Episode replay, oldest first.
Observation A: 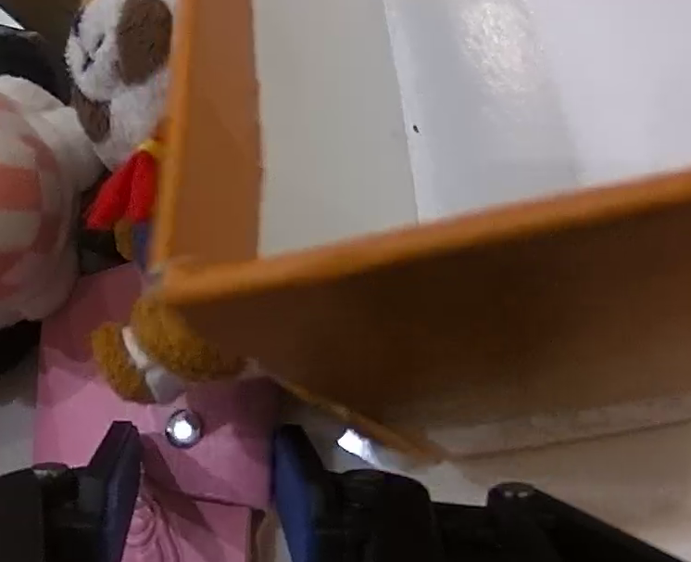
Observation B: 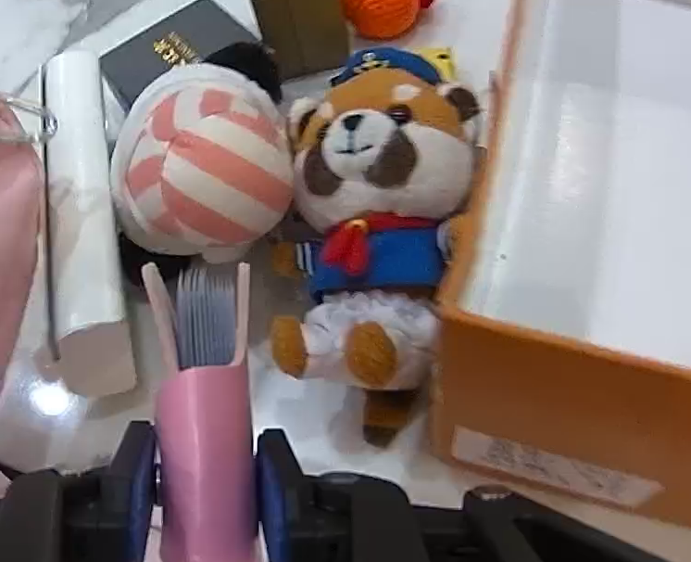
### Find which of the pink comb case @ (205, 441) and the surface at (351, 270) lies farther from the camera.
the surface at (351, 270)

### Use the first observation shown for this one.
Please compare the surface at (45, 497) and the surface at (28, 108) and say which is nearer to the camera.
the surface at (45, 497)

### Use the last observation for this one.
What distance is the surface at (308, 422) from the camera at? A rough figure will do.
about 26 centimetres

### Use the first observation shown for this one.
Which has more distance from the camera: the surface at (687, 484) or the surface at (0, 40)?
the surface at (0, 40)

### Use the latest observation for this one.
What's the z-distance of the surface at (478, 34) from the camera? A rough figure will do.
about 35 centimetres

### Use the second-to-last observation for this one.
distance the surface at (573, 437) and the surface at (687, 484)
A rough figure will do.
about 3 centimetres

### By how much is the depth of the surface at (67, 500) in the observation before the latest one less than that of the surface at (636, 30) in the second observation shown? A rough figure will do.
25 centimetres

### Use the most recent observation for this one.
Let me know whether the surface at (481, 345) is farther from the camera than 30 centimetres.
no

